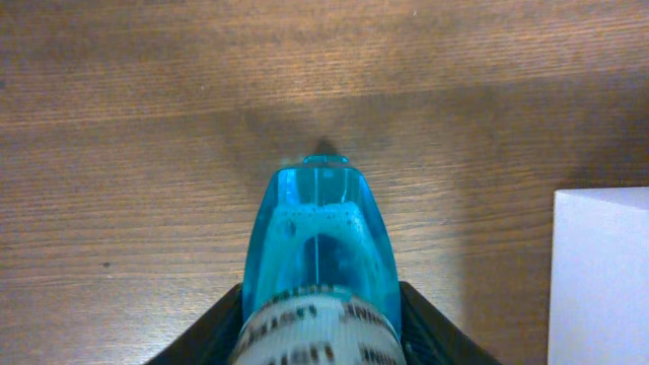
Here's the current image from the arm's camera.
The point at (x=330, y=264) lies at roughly 3.0 in from the camera.
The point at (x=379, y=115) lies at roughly 7.9 in from the camera.
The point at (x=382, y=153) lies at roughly 8.0 in from the camera.
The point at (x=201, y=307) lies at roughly 8.5 in from the camera.
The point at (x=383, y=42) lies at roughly 7.7 in from the camera.
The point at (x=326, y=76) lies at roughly 7.8 in from the camera.
